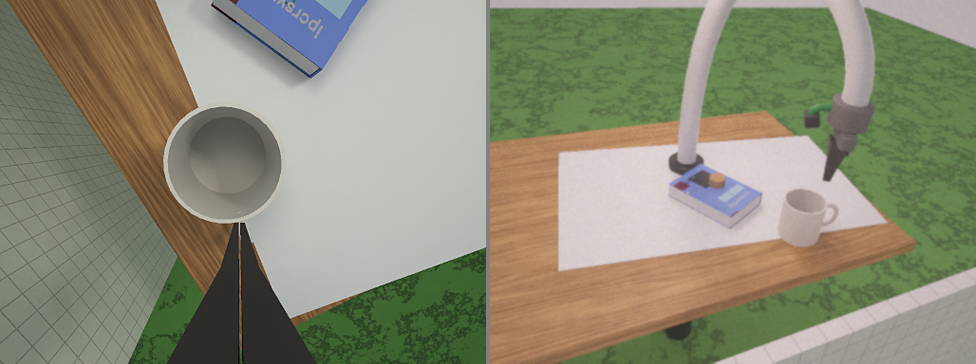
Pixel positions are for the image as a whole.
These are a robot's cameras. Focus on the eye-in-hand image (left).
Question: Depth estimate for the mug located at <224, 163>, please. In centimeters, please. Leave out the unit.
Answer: 24.5

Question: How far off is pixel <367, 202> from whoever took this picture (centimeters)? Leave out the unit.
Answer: 26.5

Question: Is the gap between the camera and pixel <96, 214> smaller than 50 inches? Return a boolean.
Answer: True

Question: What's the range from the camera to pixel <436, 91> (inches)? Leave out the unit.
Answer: 9.6

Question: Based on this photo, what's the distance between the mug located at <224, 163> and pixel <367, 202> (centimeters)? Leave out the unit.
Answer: 17.3

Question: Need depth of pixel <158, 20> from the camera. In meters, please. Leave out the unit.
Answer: 0.220

